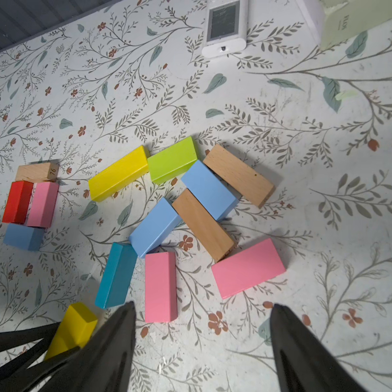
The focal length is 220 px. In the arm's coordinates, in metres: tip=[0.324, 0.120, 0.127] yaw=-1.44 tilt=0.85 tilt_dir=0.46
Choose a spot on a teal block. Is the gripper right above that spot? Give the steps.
Teal block: pixel (117, 275)
Spot straight below the gripper: (251, 293)
Offset right in the picture ≈ -0.133 m
Offset up in the picture ≈ 0.014 m
Picture right, in the arm's axes = (cos(yaw), sin(yaw)) = (cos(-1.44), sin(-1.44)) = (0.130, -0.991)
Picture up, in the arm's axes = (-sin(yaw), cos(yaw)) = (0.991, 0.130)
Move = offset right × picture right + offset up × picture up = -0.133 × (0.130, -0.991) + 0.014 × (0.991, 0.130) = (-0.003, 0.134) m
New position = tip + move = (0.324, 0.120) + (-0.003, 0.134) = (0.321, 0.254) m
Distance to move = √((-0.003)² + 0.134²) = 0.134 m
Lined up (within 0.02 m)? 0.134 ≥ 0.02, so no
